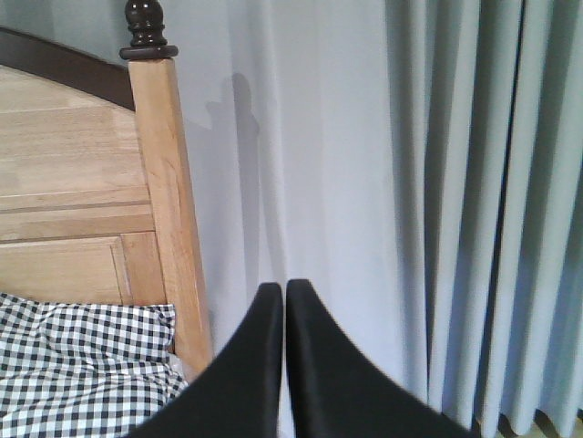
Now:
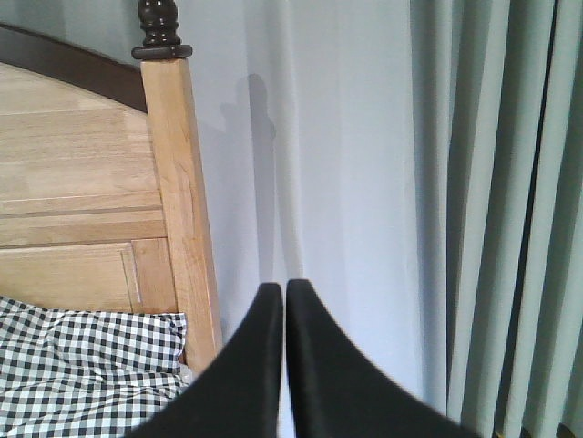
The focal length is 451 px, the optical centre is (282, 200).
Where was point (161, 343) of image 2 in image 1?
[151, 333]
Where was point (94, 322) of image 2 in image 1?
[85, 314]
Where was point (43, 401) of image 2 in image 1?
[36, 389]
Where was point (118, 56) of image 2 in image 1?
[106, 56]
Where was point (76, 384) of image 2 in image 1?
[68, 373]
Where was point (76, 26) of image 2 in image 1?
[65, 28]
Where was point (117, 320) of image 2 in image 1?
[108, 312]
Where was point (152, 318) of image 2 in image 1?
[142, 310]
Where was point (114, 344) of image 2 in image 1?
[105, 335]
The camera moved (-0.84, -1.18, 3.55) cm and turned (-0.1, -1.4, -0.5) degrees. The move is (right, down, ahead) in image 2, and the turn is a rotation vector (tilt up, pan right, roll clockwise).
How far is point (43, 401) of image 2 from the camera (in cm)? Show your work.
Match in image 1: (36, 389)
Lens distortion: small
With the camera's turn undone = (36, 389) rotated by (0.1, 1.4, 0.5) degrees = (49, 384)
Disparity in y = 384 - 401 = -17 px
Pixels from centre = 384 - 200 = 184 px
Depth = (focal length * move down - pixels from centre * move ahead) / disparity = (451 * (-1.18) - 184 * 3.55) / (-17) = (-532.18 - 653.2) / (-17) = -1185.38 / (-17) = 69.7 cm
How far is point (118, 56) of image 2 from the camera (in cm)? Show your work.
Match in image 1: (106, 56)
Lens distortion: small
With the camera's turn undone = (106, 56) rotated by (0.1, 1.4, 0.5) degrees = (120, 55)
Disparity in x = 120 - 118 = 2 px, too small to triangulate
Estimated depth ~ 83.8 cm
